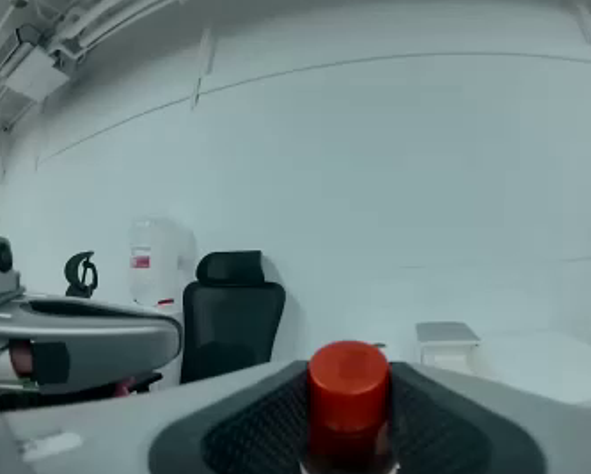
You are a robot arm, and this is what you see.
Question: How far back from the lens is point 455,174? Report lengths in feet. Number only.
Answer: 3.4

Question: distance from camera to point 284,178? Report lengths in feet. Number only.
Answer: 4.4

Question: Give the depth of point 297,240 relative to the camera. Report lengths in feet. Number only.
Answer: 4.2

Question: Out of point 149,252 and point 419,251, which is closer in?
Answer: point 419,251

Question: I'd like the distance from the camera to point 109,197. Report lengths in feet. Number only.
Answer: 6.2

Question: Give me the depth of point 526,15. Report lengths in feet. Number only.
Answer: 2.9

